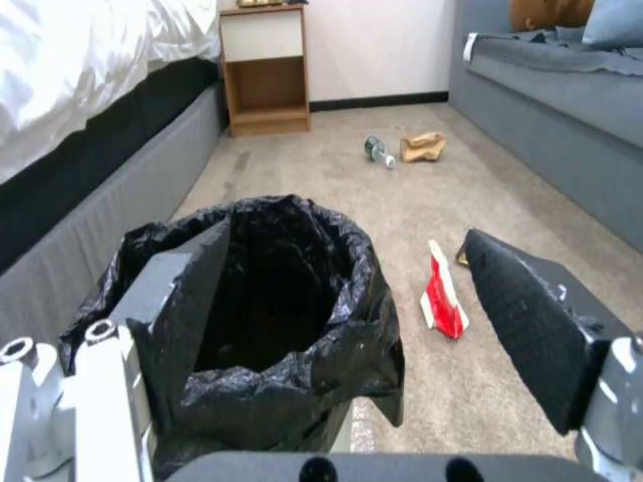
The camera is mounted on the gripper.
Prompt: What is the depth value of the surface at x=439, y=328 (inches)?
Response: Close to 24.9 inches.

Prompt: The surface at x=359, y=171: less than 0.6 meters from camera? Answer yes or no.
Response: No.

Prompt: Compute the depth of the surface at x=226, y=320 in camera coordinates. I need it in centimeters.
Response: 43.3 centimeters, roughly.

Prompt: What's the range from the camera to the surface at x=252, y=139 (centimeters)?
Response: 159.9 centimeters.

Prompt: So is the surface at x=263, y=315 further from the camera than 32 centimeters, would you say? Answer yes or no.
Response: Yes.

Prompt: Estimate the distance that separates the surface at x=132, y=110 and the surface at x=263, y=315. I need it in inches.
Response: It comes to 27.8 inches.

